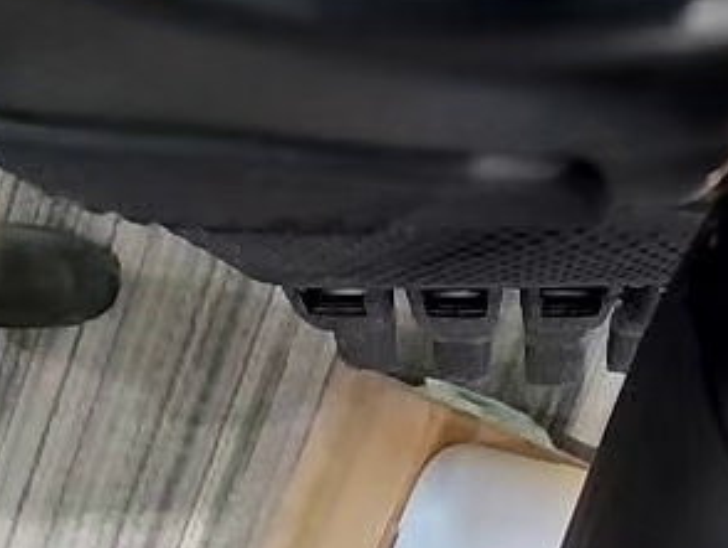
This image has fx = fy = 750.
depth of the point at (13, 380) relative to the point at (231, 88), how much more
approximately 51.1 centimetres
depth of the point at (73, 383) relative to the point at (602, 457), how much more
approximately 49.3 centimetres
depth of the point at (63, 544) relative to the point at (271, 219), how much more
approximately 50.7 centimetres
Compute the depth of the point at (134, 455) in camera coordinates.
approximately 59.2 centimetres
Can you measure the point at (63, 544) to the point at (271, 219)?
approximately 58.7 centimetres
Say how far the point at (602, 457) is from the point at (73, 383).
approximately 54.7 centimetres
